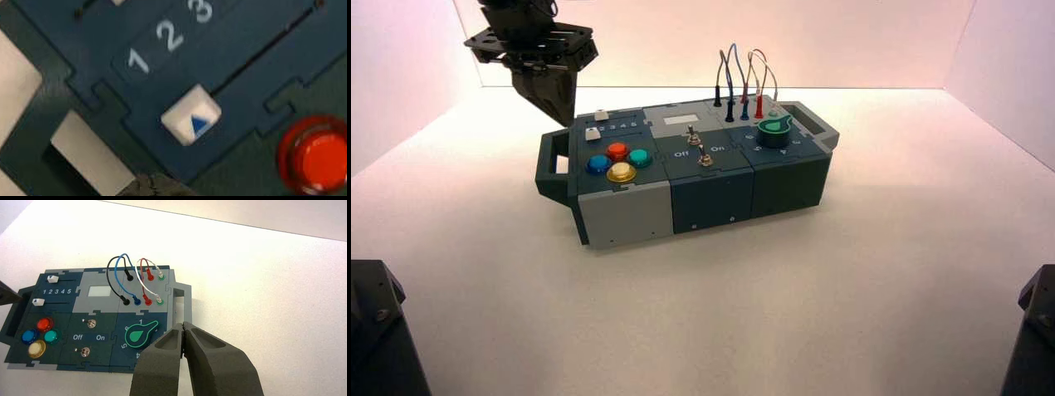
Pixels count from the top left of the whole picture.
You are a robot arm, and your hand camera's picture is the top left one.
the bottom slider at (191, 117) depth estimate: 0.158m
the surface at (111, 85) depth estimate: 0.165m
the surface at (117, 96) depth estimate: 0.166m
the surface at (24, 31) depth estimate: 0.156m
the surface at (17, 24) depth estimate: 0.156m
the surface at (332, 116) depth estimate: 0.182m
